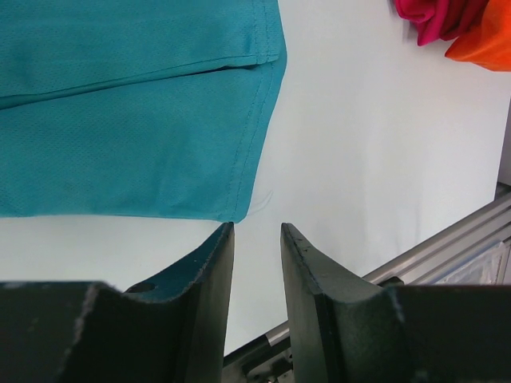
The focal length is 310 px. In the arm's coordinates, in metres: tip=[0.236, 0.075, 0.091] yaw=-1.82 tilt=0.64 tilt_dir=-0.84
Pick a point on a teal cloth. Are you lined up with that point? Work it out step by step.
Teal cloth: pixel (137, 103)
Spot straight below the gripper: (214, 180)
Offset right in the image ≈ -0.043 m
Offset up in the image ≈ 0.054 m
Image right, in the arm's axes = (cos(yaw), sin(yaw)) = (cos(-1.82), sin(-1.82)) = (-0.247, -0.969)
Image up, in the arm's axes = (-sin(yaw), cos(yaw)) = (0.969, -0.247)
Move = offset right × image right + offset up × image up = -0.043 × (-0.247, -0.969) + 0.054 × (0.969, -0.247) = (0.063, 0.028) m
New position = tip + move = (0.236, 0.075) + (0.063, 0.028) = (0.299, 0.103) m
Length of the move = √(0.063² + 0.028²) = 0.069 m
Lined up (within 0.02 m)? 0.069 ≥ 0.02, so no
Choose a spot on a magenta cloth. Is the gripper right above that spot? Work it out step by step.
Magenta cloth: pixel (437, 19)
Spot straight below the gripper: (214, 180)
Offset right in the image ≈ 0.162 m
Offset up in the image ≈ 0.105 m
Image right, in the arm's axes = (cos(yaw), sin(yaw)) = (cos(-1.82), sin(-1.82)) = (-0.247, -0.969)
Image up, in the arm's axes = (-sin(yaw), cos(yaw)) = (0.969, -0.247)
Move = offset right × image right + offset up × image up = 0.162 × (-0.247, -0.969) + 0.105 × (0.969, -0.247) = (0.062, -0.183) m
New position = tip + move = (0.236, 0.075) + (0.062, -0.183) = (0.298, -0.108) m
Length of the move = √(0.062² + (-0.183)²) = 0.193 m
Lined up (within 0.02 m)? 0.193 ≥ 0.02, so no
